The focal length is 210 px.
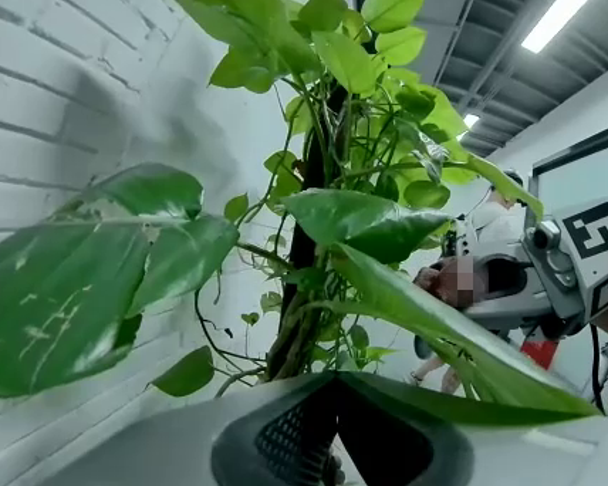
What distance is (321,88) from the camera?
384 mm

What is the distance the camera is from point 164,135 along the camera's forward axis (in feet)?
1.286

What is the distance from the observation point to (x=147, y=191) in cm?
18.2

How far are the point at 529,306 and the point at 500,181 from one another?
9.52 inches

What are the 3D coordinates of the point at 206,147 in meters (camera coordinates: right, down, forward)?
(-0.246, -0.242, 0.514)

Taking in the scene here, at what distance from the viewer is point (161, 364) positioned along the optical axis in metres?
0.459

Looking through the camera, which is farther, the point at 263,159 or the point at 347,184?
the point at 263,159

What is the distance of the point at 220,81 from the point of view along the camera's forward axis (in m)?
0.360

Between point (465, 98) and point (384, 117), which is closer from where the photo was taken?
point (384, 117)

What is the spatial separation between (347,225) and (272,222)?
849 millimetres

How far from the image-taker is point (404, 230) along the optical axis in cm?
13.5

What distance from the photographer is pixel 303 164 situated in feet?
1.494

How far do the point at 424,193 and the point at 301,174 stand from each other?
0.856 feet

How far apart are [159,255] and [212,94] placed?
1.794ft

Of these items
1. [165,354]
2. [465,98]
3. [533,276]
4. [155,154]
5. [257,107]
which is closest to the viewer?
[533,276]

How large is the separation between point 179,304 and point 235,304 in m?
0.258

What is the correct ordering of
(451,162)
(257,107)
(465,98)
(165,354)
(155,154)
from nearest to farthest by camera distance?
(451,162), (155,154), (165,354), (257,107), (465,98)

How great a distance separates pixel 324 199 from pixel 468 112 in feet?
12.361

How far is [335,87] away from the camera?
15.85 inches

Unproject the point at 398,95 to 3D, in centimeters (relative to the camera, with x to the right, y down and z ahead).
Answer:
(17.5, -29.6, 36.1)

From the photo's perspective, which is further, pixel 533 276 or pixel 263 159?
pixel 263 159

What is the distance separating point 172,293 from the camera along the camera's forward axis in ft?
0.276

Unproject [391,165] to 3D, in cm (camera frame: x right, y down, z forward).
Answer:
(14.4, -13.5, 33.9)
